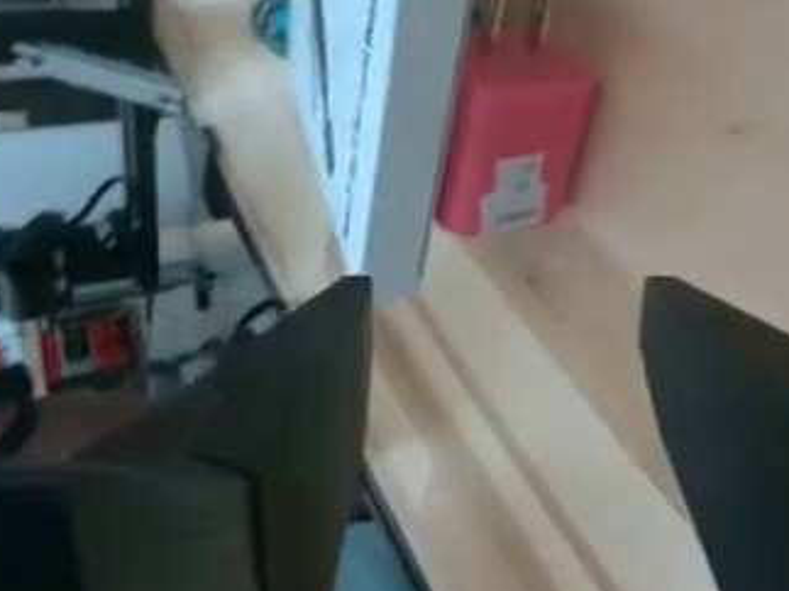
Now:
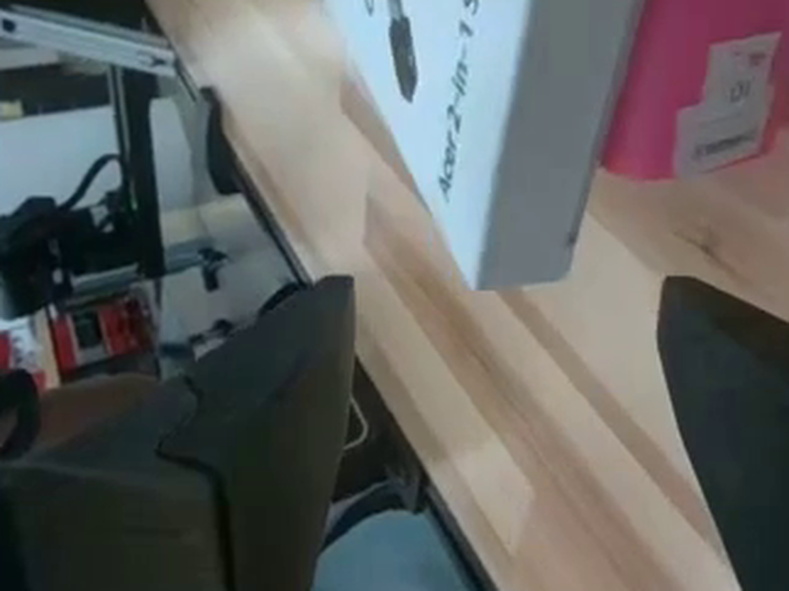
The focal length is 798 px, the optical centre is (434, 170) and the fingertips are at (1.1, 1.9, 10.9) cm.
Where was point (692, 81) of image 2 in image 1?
[488, 180]
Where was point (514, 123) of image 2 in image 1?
[375, 202]
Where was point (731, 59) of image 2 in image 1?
[512, 168]
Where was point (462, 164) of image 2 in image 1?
[353, 221]
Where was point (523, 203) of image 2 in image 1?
[386, 247]
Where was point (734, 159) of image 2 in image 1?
[526, 226]
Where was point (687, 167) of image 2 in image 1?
[492, 229]
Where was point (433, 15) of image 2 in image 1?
[341, 127]
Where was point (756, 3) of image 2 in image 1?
[523, 138]
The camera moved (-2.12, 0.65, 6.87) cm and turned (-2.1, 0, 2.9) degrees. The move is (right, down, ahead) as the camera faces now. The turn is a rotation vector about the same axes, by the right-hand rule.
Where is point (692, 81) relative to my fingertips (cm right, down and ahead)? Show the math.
In image 1: (488, 180)
Lens distortion: small
Corrected for the turn = (488, 180) rotated by (2.1, 0, -2.9) degrees = (488, 148)
Parallax in x = 488 − 692 = -204 px
Pixels from centre = 488 − 434 = 54 px
Depth = (focal length × move right − pixels from centre × move ahead) ÷ parallax = (798 × (-2.12) − 54 × 6.87) ÷ (-204) = (-1691.76 − 370.98) ÷ (-204) = -2062.74 ÷ (-204) = 10.1 cm
Right of the camera = (x − centre x) × depth ÷ focal length = (692 − 434) × 10.1 ÷ 798 = 3.3 cm
Down from the camera = (y − centre y) × depth ÷ focal length = (81 − 170) × 10.1 ÷ 798 = -1.1 cm
From the fingertips = (right, down, depth) − fingertips = (3.3, -1.1, 10.1) − (1.1, 1.9, 10.9) = (2.2, -3.0, -0.8) cm
Would the fingertips close on that exact spot? no
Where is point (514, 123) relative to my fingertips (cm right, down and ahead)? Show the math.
In image 1: (375, 202)
Lens distortion: small
Corrected for the turn = (375, 202) rotated by (2.1, 0, -2.9) degrees = (376, 176)
Parallax in x = 376 − 514 = -138 px
Pixels from centre = 376 − 434 = -58 px
Depth = (focal length × move right − pixels from centre × move ahead) ÷ parallax = (798 × (-2.12) − (-58) × 6.87) ÷ (-138) = (-1691.76 − (-398.46)) ÷ (-138) = -1293.3 ÷ (-138) = 9.4 cm
Right of the camera = (x − centre x) × depth ÷ focal length = (514 − 434) × 9.4 ÷ 798 = 0.9 cm
Down from the camera = (y − centre y) × depth ÷ focal length = (123 − 170) × 9.4 ÷ 798 = -0.6 cm
From the fingertips = (right, down, depth) − fingertips = (0.9, -0.6, 9.4) − (1.1, 1.9, 10.9) = (-0.2, -2.5, -1.5) cm
Would the fingertips close on that exact spot? no
